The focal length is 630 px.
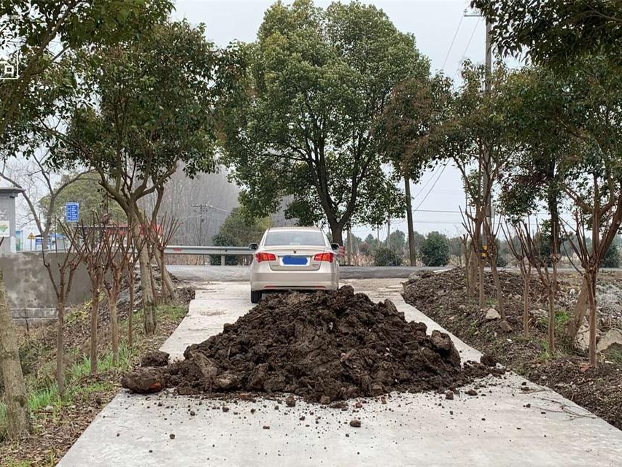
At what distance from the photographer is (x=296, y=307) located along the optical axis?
8094 millimetres

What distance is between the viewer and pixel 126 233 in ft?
30.3

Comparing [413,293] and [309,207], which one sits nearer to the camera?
[413,293]

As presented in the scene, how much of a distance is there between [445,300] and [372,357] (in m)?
5.66

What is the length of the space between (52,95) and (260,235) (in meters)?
31.1

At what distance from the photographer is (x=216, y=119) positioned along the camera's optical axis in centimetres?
1210

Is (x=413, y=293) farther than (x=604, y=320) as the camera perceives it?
Yes

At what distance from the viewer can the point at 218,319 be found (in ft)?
34.3

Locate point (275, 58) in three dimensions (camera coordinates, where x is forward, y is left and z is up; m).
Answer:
(26.75, 1.53, 7.47)

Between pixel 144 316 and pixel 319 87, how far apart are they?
61.8ft

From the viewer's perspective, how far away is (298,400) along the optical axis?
17.8ft

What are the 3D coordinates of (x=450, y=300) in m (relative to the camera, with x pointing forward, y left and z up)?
(11.61, -2.59, -1.24)

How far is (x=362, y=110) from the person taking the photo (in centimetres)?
2745

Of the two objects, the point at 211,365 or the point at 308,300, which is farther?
the point at 308,300

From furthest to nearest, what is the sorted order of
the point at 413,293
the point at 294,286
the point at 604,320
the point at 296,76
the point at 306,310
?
the point at 296,76 > the point at 413,293 > the point at 294,286 > the point at 604,320 > the point at 306,310

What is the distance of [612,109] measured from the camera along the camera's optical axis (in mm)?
9455

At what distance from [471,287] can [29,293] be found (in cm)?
1234

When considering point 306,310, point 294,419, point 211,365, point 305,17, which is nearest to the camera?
point 294,419

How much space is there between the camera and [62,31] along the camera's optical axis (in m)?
5.53

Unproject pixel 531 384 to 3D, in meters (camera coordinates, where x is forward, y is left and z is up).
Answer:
(6.01, -2.13, -1.46)

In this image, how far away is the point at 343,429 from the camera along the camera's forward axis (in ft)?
15.1

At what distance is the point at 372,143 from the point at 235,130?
6.07 meters

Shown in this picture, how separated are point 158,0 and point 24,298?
1169 centimetres
